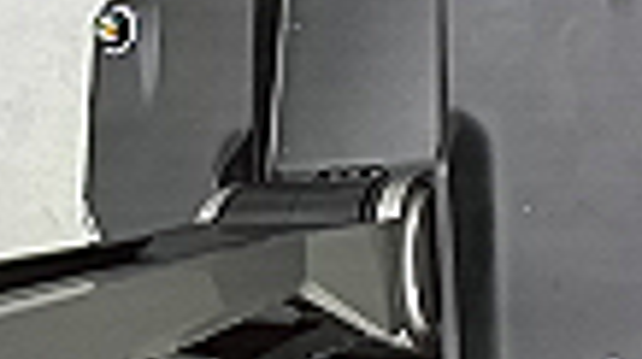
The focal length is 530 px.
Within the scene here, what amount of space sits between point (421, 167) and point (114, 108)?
1.181 feet

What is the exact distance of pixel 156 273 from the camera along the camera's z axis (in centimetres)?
20.2

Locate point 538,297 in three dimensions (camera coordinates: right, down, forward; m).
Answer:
(0.153, 0.083, 0.362)

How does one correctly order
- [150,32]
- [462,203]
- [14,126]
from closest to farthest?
[462,203] → [150,32] → [14,126]

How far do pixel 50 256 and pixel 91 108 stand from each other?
42.4cm

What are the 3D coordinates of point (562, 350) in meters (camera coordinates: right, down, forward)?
(0.166, 0.118, 0.352)

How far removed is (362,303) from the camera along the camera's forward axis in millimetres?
303

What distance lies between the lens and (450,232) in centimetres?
36.1

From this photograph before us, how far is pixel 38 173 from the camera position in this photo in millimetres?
1096

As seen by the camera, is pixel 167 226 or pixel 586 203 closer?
pixel 586 203

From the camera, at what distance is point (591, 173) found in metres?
0.36

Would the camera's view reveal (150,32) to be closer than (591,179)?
No

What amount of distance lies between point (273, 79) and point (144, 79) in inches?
5.87

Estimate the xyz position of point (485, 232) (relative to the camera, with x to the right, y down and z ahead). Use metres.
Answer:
(0.121, 0.039, 0.381)

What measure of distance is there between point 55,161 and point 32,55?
8.45 inches

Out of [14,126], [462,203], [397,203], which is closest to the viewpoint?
[397,203]

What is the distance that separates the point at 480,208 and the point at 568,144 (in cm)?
7.8

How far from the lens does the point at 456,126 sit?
0.40 meters

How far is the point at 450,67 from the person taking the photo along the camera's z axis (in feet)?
1.36

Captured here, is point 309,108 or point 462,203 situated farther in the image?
point 309,108

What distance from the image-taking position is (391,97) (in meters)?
0.47

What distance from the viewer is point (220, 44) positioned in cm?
54.7

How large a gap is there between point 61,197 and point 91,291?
97.6 cm
